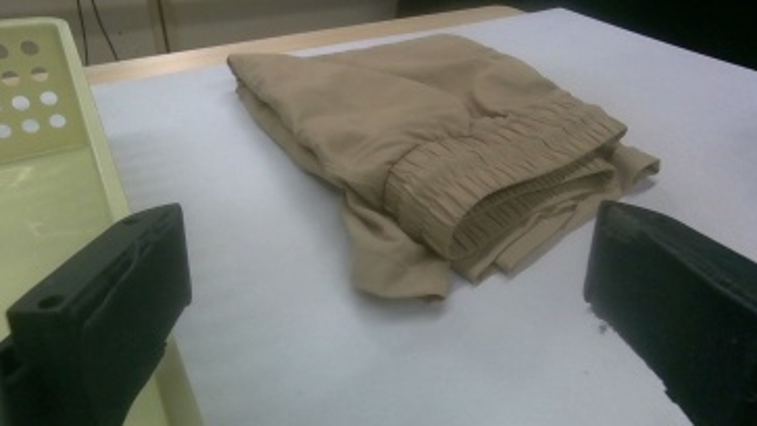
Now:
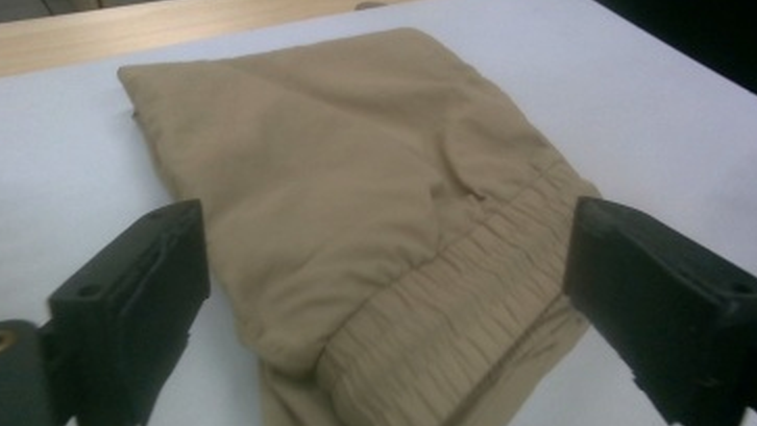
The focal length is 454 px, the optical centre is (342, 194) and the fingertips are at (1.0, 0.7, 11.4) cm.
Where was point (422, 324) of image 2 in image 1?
[461, 157]
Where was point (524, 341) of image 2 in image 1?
[546, 195]
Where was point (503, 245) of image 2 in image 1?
[523, 137]
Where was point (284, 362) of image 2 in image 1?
[362, 181]
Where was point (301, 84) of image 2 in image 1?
[359, 65]
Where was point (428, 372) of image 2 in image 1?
[465, 176]
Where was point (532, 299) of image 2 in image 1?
[549, 162]
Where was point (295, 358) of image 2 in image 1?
[369, 177]
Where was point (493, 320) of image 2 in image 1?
[516, 164]
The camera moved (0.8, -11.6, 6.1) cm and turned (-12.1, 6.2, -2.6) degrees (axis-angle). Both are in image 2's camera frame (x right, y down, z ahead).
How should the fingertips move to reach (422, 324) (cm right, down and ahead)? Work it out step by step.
Match in image 1: (461, 157)
Lens distortion: small
Corrected for the turn = (461, 157) rotated by (12.1, -6.2, 2.6) degrees = (417, 64)
Parallax in y = 64 - 324 = -260 px
Pixels from centre = 64 - 194 = -130 px
Depth = (focal length * move down - pixels from centre * move ahead) / parallax = (454 * (-11.6) - (-130) * 6.1) / (-260) = (-5266.4 - (-793)) / (-260) = -4473.4 / (-260) = 17.2 cm
Right of the camera = (x - centre x) * depth / focal length = (422 - 342) * 17.2 / 454 = 3.0 cm
Down from the camera = (y - centre y) * depth / focal length = (324 - 194) * 17.2 / 454 = 4.9 cm
Offset = (right, down, depth) - fingertips = (3.0, 4.9, 17.2) - (1.0, 0.7, 11.4) = (2.0, 4.2, 5.8) cm
Would closing now pinch that exact spot? no
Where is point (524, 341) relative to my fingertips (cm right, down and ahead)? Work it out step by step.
Match in image 1: (546, 195)
Lens distortion: small
Corrected for the turn = (546, 195) rotated by (12.1, -6.2, 2.6) degrees = (495, 108)
Parallax in y = 108 - 341 = -233 px
Pixels from centre = 108 - 194 = -86 px
Depth = (focal length * move down - pixels from centre * move ahead) / parallax = (454 * (-11.6) - (-86) * 6.1) / (-233) = (-5266.4 - (-524.6)) / (-233) = -4741.8 / (-233) = 20.4 cm
Right of the camera = (x - centre x) * depth / focal length = (524 - 342) * 20.4 / 454 = 8.2 cm
Down from the camera = (y - centre y) * depth / focal length = (341 - 194) * 20.4 / 454 = 6.6 cm
Offset = (right, down, depth) - fingertips = (8.2, 6.6, 20.4) - (1.0, 0.7, 11.4) = (7.2, 5.9, 9.0) cm
Would closing now pinch that exact spot? no
